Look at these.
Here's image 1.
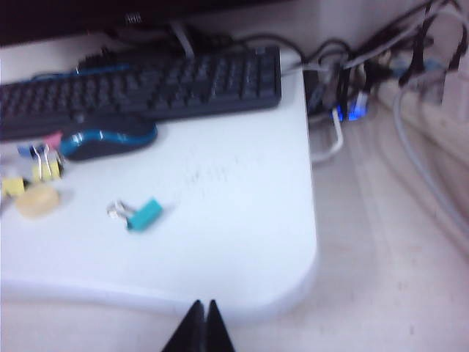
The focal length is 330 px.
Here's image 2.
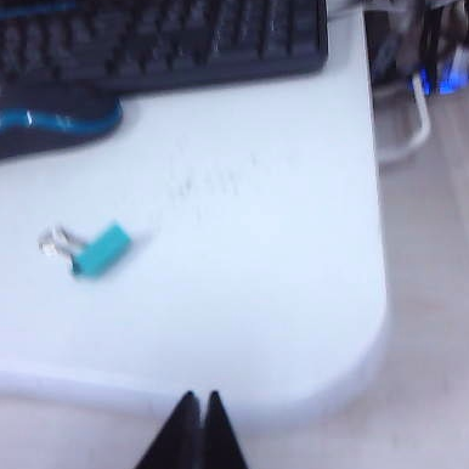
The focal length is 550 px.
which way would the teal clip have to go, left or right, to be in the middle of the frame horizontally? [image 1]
right

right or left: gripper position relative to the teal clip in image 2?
right

